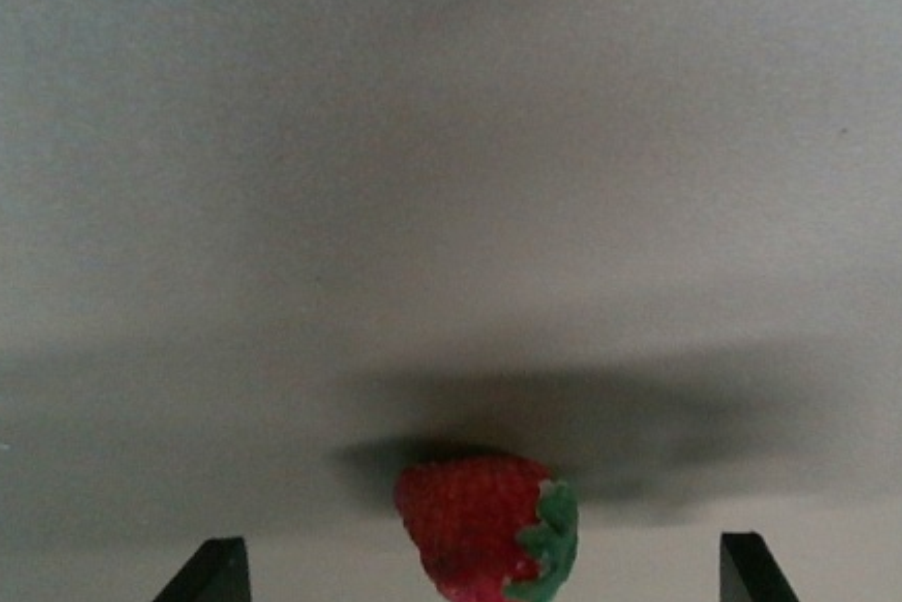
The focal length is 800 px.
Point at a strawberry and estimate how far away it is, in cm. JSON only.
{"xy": [489, 518], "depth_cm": 14.2}
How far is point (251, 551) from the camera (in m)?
0.18
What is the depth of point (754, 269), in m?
0.14
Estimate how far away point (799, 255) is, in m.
0.14
